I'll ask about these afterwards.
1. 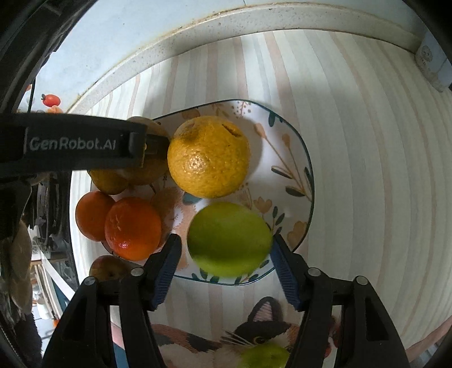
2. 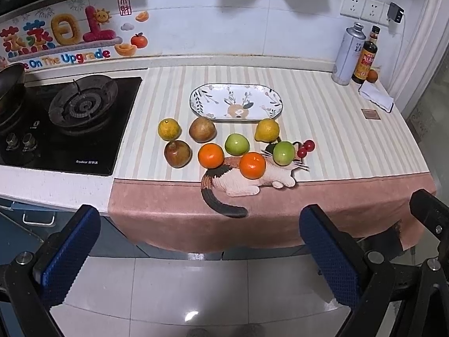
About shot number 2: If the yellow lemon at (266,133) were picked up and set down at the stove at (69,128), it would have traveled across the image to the left.
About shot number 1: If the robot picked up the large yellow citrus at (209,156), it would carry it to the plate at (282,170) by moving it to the right in the frame.
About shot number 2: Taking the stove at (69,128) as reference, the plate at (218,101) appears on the right side in the photo.
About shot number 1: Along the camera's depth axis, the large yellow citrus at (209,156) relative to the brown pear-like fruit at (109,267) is closer.
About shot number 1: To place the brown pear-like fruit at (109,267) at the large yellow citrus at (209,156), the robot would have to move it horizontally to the right in the image.
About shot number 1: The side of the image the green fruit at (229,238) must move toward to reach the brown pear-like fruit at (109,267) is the left.
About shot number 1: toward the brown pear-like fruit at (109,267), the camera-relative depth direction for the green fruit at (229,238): farther
